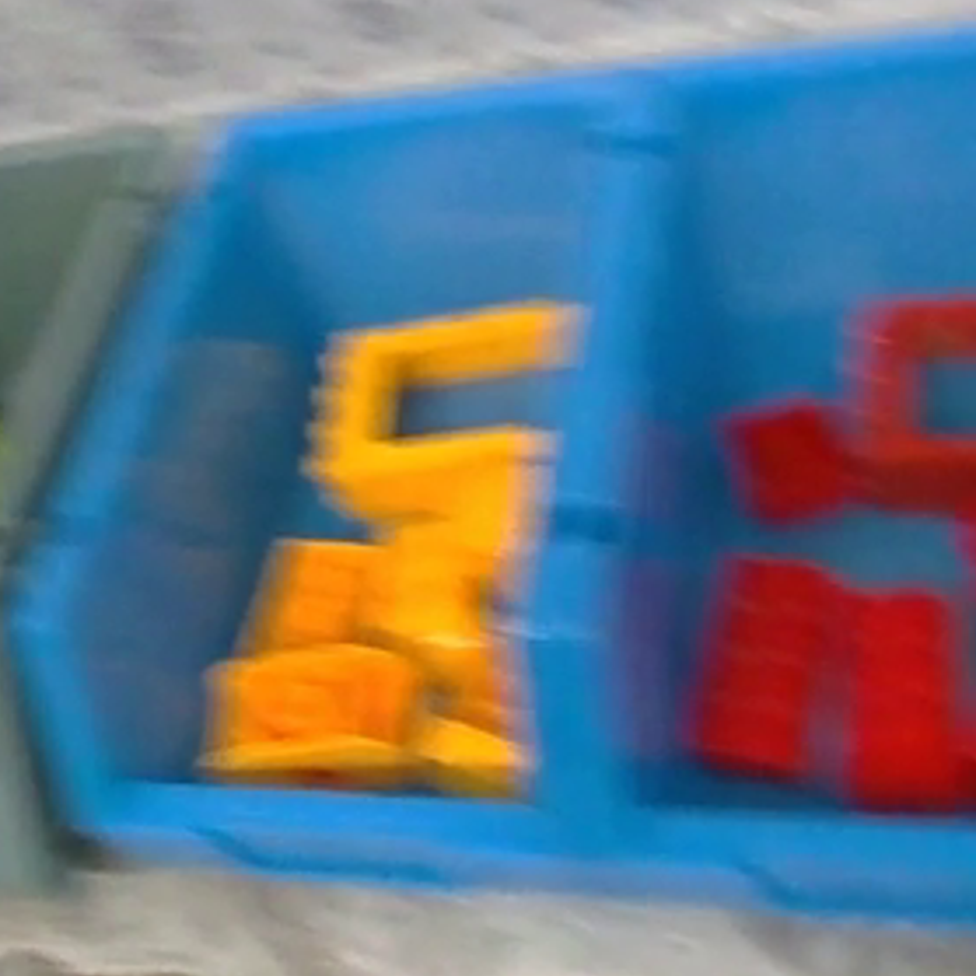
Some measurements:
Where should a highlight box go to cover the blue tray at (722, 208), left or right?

right

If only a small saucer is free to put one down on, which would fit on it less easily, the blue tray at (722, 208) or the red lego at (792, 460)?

the blue tray

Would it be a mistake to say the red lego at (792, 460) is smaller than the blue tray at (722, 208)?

no

